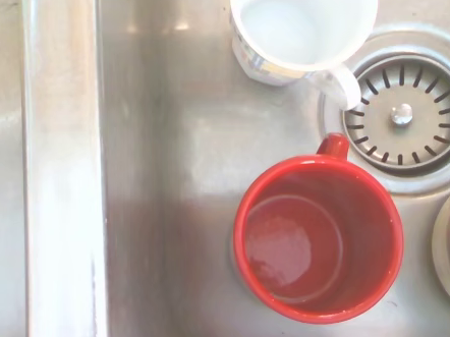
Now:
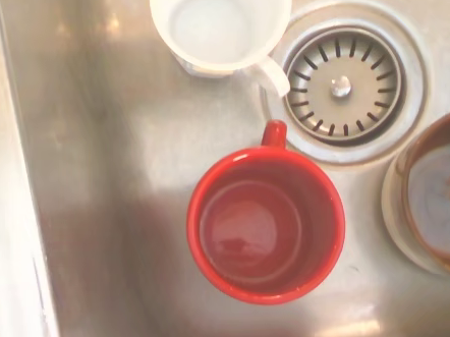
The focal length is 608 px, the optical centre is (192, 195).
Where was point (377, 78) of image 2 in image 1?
[439, 112]
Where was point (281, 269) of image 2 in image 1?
[315, 293]
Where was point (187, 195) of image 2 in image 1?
[231, 199]
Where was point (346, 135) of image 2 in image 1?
[400, 165]
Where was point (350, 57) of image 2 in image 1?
[414, 87]
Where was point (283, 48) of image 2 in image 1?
[349, 65]
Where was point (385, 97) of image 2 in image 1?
[446, 132]
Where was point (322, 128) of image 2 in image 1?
[375, 154]
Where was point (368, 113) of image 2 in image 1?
[425, 146]
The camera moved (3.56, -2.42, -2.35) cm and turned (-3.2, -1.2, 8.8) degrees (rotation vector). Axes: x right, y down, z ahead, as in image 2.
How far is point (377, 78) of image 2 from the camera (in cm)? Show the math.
In image 1: (439, 112)
Lens distortion: small
With the camera's turn undone = (439, 112) rotated by (3.2, 1.2, -8.8) degrees = (438, 38)
Shift in x = 438 − 377 = 61 px
Pixels from centre = 438 − 192 = 246 px
Depth = (focal length × move right − pixels from centre × move ahead) / shift = (608 × 3.56 − 246 × (-2.35)) / 61 = (2164.48 − (-578.1)) / 61 = 2742.58 / 61 = 45.0 cm
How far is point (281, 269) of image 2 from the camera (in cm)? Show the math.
In image 1: (315, 293)
Lens distortion: small
With the camera's turn undone = (315, 293) rotated by (3.2, 1.2, -8.8) degrees = (338, 238)
Shift in x = 338 − 281 = 57 px
Pixels from centre = 338 − 192 = 146 px
Depth = (focal length × move right − pixels from centre × move ahead) / shift = (608 × 3.56 − 146 × (-2.35)) / 57 = (2164.48 − (-343.1)) / 57 = 2507.58 / 57 = 44.0 cm
